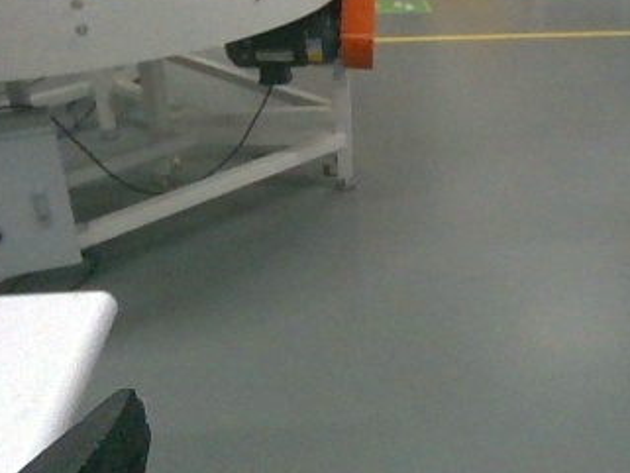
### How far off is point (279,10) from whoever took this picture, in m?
1.762 m from the camera.

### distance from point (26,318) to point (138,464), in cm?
roughly 50.0 cm

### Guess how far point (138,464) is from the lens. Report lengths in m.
0.098 m or so.

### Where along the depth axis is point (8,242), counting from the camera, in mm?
Depth: 1719 mm.

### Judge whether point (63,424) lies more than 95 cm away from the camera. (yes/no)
no

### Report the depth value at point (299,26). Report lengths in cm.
202.8 cm or so.

